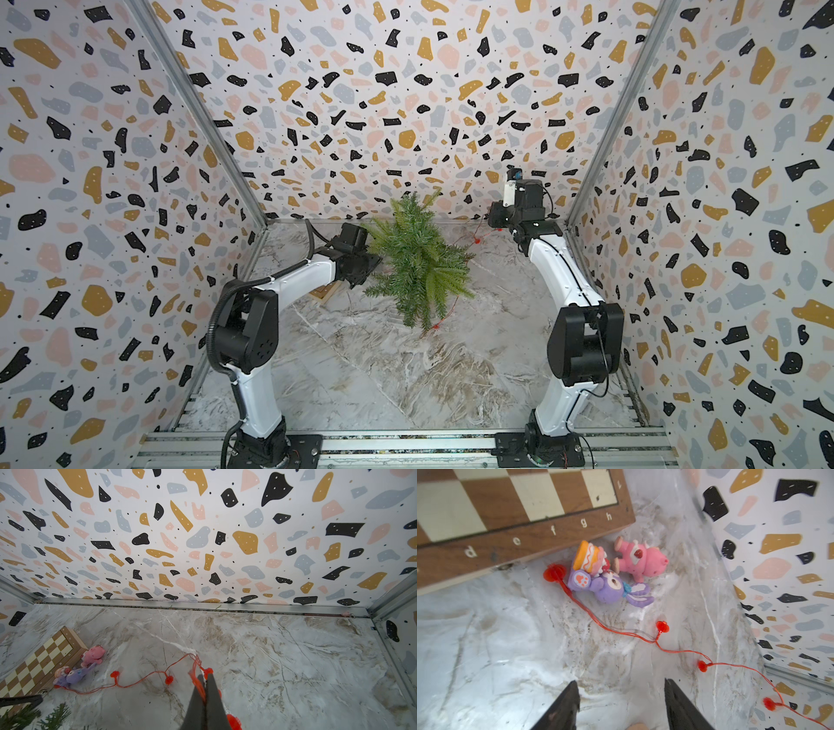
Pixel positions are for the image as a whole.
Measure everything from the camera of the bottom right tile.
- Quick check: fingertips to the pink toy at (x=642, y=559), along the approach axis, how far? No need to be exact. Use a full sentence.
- The approach depth from the fingertips to the pink toy at (x=642, y=559) is about 10 centimeters.
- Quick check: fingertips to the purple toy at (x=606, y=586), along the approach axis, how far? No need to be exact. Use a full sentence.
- The approach depth from the fingertips to the purple toy at (x=606, y=586) is about 7 centimeters.
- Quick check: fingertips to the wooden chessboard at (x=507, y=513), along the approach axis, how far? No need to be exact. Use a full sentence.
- The approach depth from the fingertips to the wooden chessboard at (x=507, y=513) is about 5 centimeters.
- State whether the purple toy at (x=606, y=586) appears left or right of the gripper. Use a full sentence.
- The lateral correction needed for the purple toy at (x=606, y=586) is to the left.
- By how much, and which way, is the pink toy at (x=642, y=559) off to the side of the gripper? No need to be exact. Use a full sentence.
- The side-to-side move that centers the gripper on the pink toy at (x=642, y=559) is 2 centimeters right.
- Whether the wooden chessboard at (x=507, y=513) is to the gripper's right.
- No
